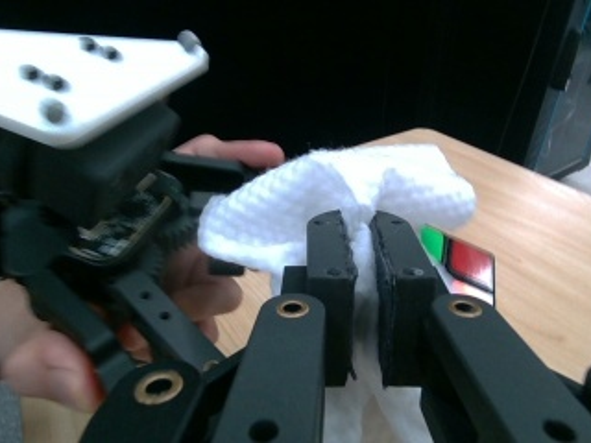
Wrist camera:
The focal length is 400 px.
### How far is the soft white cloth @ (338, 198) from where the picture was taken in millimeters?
I'd estimate 102 mm.

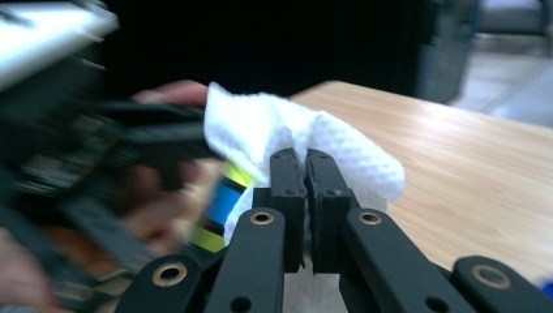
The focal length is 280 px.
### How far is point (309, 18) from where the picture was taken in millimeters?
I'd estimate 1297 mm.

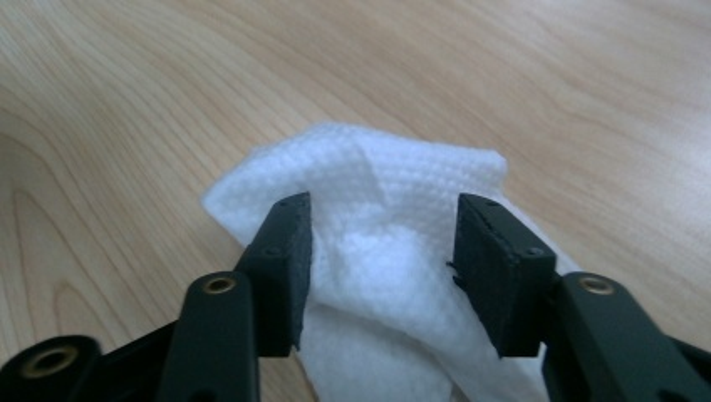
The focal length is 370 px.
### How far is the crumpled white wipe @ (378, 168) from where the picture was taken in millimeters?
I'd estimate 100 mm.

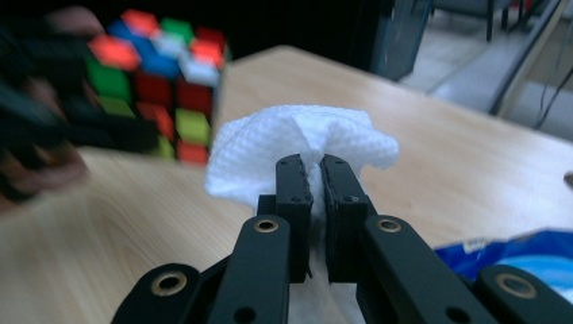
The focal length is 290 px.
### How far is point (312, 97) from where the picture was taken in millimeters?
I'd estimate 472 mm.

